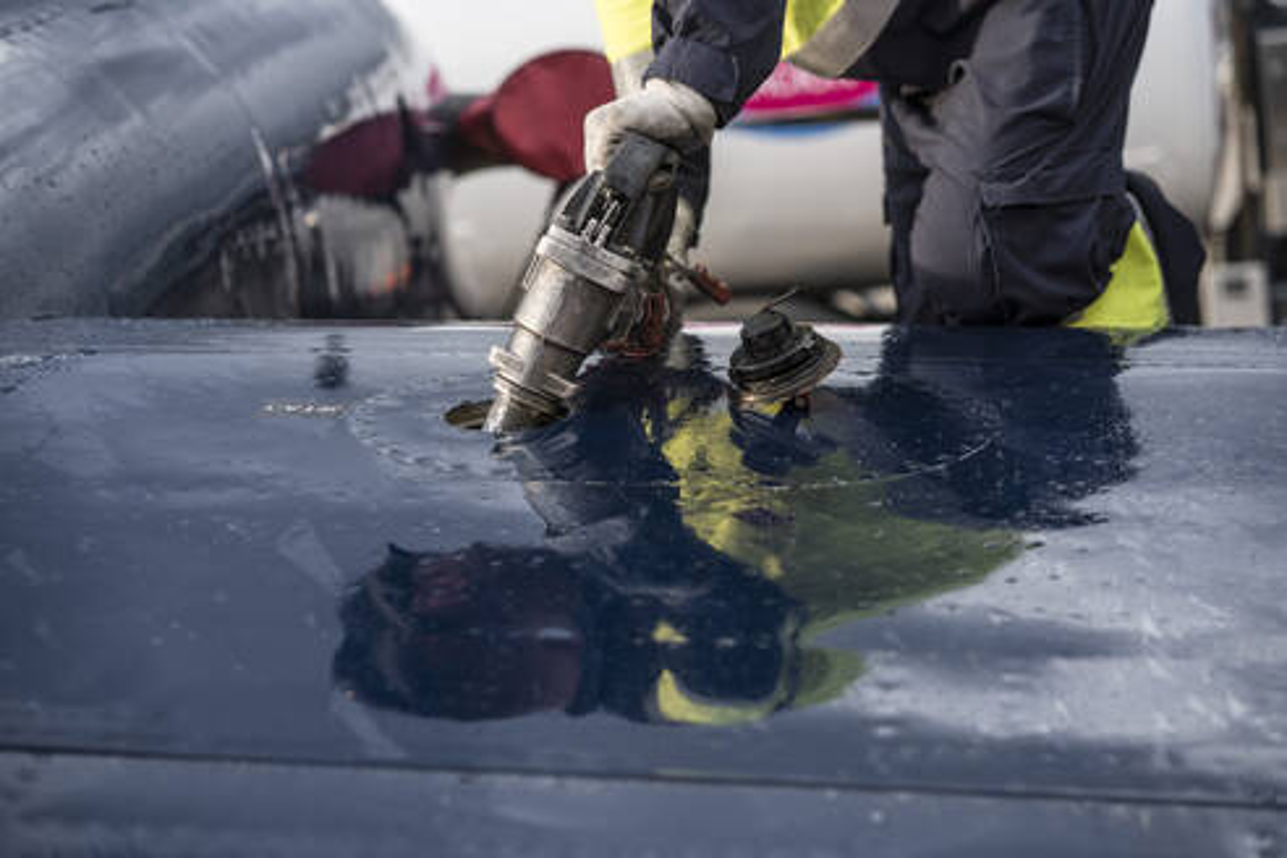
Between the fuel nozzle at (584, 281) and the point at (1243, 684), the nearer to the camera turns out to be the point at (1243, 684).
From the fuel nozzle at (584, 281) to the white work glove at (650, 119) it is 0.16 m.
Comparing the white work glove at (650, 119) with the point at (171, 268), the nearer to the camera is the white work glove at (650, 119).
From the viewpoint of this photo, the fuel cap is 1.60 m away.
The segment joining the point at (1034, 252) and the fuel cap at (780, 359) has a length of 0.52 m.
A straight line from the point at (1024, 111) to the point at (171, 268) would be 0.90 m long.
